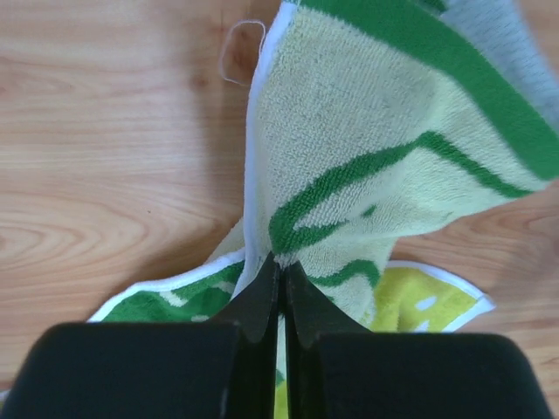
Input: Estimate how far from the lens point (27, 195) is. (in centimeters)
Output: 15.1 centimeters.
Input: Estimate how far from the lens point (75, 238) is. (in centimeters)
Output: 16.8 centimeters.
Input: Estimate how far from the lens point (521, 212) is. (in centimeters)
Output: 20.4 centimeters.
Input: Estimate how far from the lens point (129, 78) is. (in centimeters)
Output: 13.0 centimeters.
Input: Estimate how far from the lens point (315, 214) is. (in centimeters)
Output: 13.4 centimeters.
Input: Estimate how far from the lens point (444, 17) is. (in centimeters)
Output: 12.9 centimeters.
